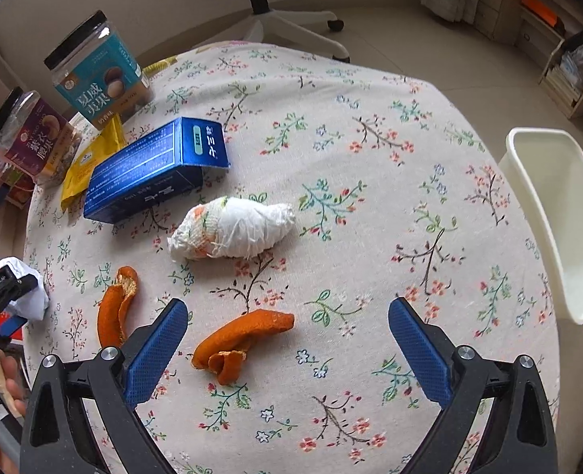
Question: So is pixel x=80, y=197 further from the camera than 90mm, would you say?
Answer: Yep

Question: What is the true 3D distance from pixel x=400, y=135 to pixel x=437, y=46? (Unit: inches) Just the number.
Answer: 36.5

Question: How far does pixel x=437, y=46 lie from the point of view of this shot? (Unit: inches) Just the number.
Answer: 24.7

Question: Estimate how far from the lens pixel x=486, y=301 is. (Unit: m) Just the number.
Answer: 0.131

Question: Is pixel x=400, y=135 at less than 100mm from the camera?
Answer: Nope

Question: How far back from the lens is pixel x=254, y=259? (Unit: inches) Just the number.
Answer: 6.6

